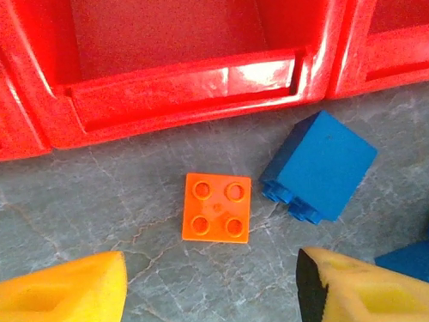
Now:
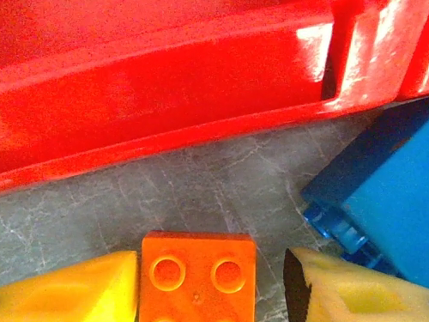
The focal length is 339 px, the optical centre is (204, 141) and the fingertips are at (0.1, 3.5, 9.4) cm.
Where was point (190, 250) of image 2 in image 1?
[214, 179]
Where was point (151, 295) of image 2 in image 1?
[193, 202]
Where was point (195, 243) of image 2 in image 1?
[217, 176]
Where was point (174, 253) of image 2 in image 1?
[206, 180]
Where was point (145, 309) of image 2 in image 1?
[189, 211]
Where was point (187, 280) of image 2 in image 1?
[213, 194]
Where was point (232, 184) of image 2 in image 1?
[237, 148]
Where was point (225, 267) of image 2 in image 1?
[234, 188]
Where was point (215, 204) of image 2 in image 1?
[227, 159]
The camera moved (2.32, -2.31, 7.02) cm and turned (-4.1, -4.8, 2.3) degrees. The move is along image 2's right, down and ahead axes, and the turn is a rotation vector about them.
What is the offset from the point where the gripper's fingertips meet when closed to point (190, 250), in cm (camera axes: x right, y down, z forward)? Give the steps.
In image 1: (214, 179)
Lens distortion: small
Corrected for the turn = (214, 179) rotated by (4.1, 4.8, -2.3) degrees = (243, 154)
Disparity in y = 154 - 250 = -96 px
Pixels from centre = 154 - 141 = 13 px
Depth = (focal length · move down - pixels from centre · move ahead) / disparity = (339 · (-2.31) - 13 · 7.02) / (-96) = (-783.09 - 91.26) / (-96) = -874.35 / (-96) = 9.1 cm
Right of the camera = (x - centre x) · depth / focal length = (190 - 204) · 9.1 / 339 = -0.4 cm
Down from the camera = (y - centre y) · depth / focal length = (250 - 141) · 9.1 / 339 = 2.9 cm
From the fingertips = (right, down, depth) - fingertips = (-0.4, 2.9, 9.1) - (0.1, 3.5, 9.4) = (-0.5, -0.6, -0.3) cm
Between the fingers? yes
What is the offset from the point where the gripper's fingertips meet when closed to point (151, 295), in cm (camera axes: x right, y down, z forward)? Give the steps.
In image 1: (193, 202)
Lens distortion: small
Corrected for the turn = (193, 202) rotated by (4.1, 4.8, -2.3) degrees = (223, 177)
Disparity in y = 177 - 295 = -118 px
Pixels from centre = 177 - 141 = 36 px
Depth = (focal length · move down - pixels from centre · move ahead) / disparity = (339 · (-2.31) - 36 · 7.02) / (-118) = (-783.09 - 252.72) / (-118) = -1035.81 / (-118) = 8.8 cm
Right of the camera = (x - centre x) · depth / focal length = (151 - 204) · 8.8 / 339 = -1.4 cm
Down from the camera = (y - centre y) · depth / focal length = (295 - 141) · 8.8 / 339 = 4.0 cm
From the fingertips = (right, down, depth) - fingertips = (-1.4, 4.0, 8.8) - (0.1, 3.5, 9.4) = (-1.5, 0.5, -0.6) cm
Between the fingers? yes
